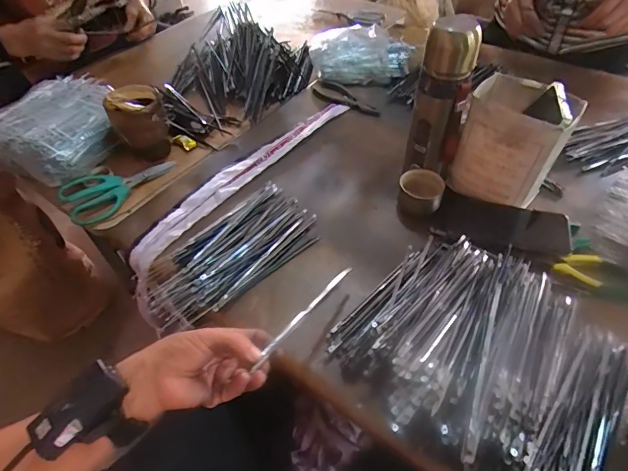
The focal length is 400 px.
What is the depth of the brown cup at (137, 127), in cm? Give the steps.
Edge pixels: (125, 85), (153, 161)
True span parallel to the image plane ≈ 13.6 cm
Span in the image = √((153 - 125)² + (161 - 85)²) = 81 px
Depth = focal length · true span / span in the image = 400 · 13.6 / 81 = 67.2 cm
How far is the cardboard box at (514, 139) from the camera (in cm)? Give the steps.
Edge pixels: (535, 80), (498, 204)
True span parallel to the image plane ≈ 17.9 cm
Span in the image = √((535 - 498)² + (204 - 80)²) = 129 px
Depth = focal length · true span / span in the image = 400 · 17.9 / 129 = 55.5 cm
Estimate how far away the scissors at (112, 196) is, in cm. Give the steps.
Edge pixels: (69, 216), (175, 162)
True span parallel to the image plane ≈ 19.0 cm
Span in the image = √((175 - 69)² + (216 - 162)²) = 119 px
Depth = focal length · true span / span in the image = 400 · 19.0 / 119 = 63.9 cm
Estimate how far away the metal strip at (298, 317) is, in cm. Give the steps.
Edge pixels: (347, 267), (250, 371)
True span parallel to the image plane ≈ 15.4 cm
Span in the image = √((347 - 250)² + (371 - 267)²) = 142 px
Depth = focal length · true span / span in the image = 400 · 15.4 / 142 = 43.4 cm
